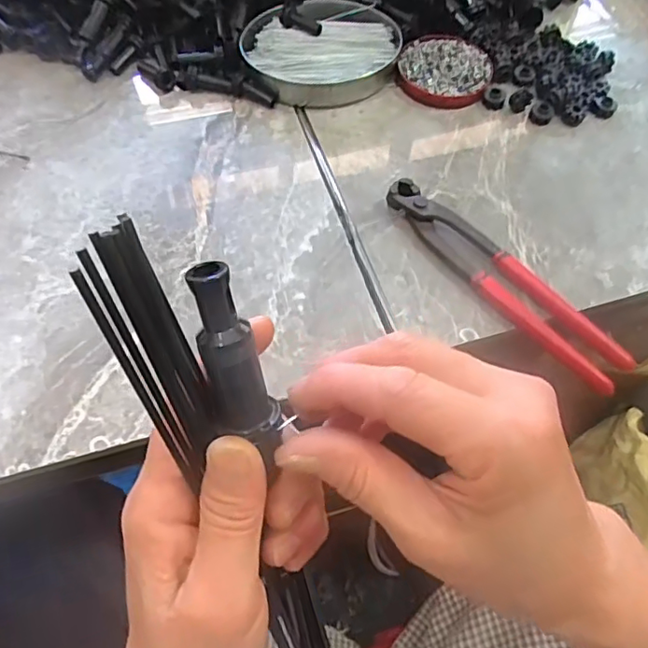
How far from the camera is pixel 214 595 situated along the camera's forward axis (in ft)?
0.60

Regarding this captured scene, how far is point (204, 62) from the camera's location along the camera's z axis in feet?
1.55

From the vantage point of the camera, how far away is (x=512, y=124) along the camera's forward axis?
473 millimetres

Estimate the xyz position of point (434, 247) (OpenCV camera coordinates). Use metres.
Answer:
(0.080, -0.055, 0.407)

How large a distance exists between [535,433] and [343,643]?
0.45 m

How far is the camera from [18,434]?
339 millimetres

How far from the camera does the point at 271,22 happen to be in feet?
1.63

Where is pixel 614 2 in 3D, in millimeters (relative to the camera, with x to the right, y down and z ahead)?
(299, -331, 578)

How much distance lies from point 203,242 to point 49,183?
0.431 feet

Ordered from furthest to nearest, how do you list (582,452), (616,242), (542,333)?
(582,452) > (616,242) > (542,333)

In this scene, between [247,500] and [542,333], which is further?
[542,333]

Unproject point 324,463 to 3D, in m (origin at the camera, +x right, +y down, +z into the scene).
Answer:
(0.000, 0.047, 0.189)

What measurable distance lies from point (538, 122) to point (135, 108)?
0.34 meters

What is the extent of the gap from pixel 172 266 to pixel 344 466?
0.25 m

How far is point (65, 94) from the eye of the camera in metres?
0.47

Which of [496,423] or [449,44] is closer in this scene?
[496,423]

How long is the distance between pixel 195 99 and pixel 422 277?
0.825 ft

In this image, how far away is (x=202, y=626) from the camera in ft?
0.60

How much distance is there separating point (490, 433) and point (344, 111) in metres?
0.38

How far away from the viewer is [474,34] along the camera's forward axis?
0.50 m

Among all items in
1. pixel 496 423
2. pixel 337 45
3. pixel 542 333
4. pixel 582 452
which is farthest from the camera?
pixel 582 452

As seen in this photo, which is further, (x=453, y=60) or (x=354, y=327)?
(x=453, y=60)

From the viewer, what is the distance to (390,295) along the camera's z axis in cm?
39.0
